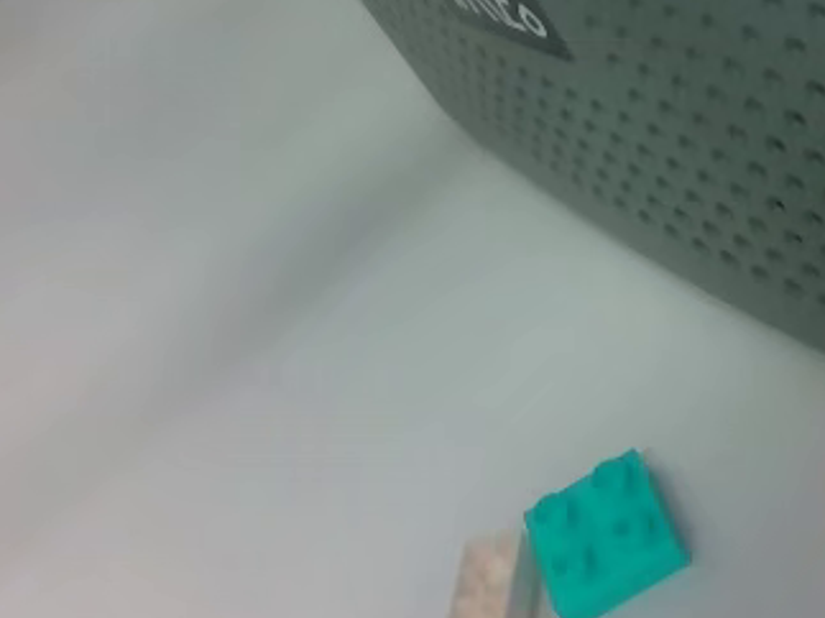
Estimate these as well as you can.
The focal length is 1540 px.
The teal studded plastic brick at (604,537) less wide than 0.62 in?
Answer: No.
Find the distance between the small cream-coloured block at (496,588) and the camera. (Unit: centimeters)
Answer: 36.0 cm.
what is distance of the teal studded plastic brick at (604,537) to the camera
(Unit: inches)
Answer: 13.9 in.
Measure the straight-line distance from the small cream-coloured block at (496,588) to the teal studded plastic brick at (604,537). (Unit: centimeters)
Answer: 2.9 cm.
